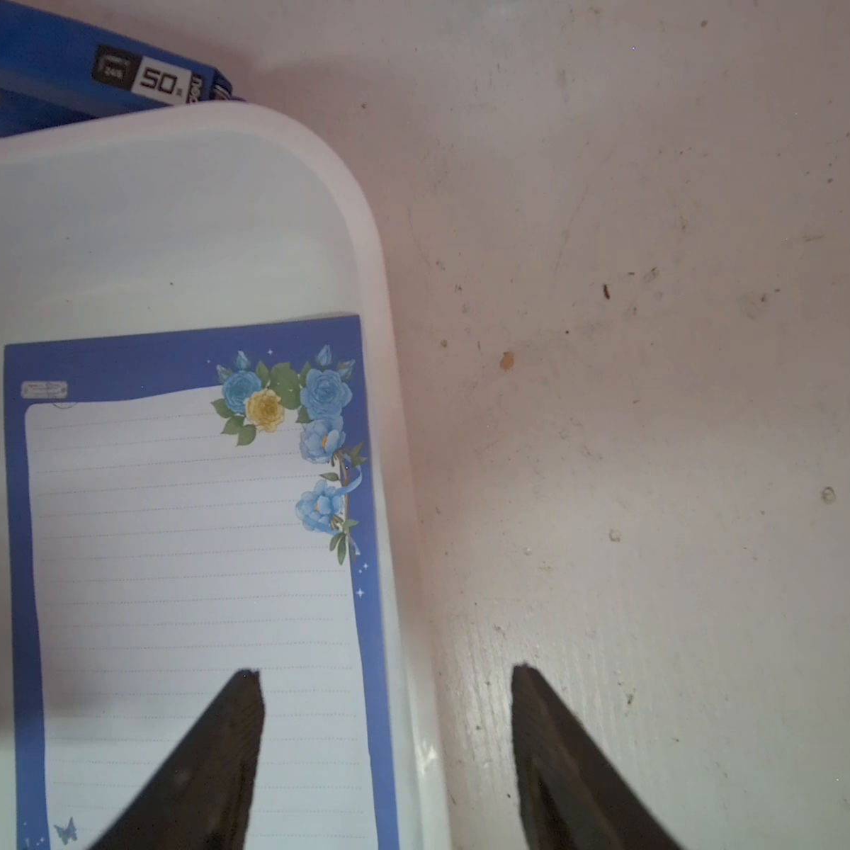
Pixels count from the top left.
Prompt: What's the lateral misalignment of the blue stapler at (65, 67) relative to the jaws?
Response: left 12.5cm

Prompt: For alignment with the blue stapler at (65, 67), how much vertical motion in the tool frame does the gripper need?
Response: up 12.1cm

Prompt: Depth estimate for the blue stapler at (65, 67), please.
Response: 18.1cm

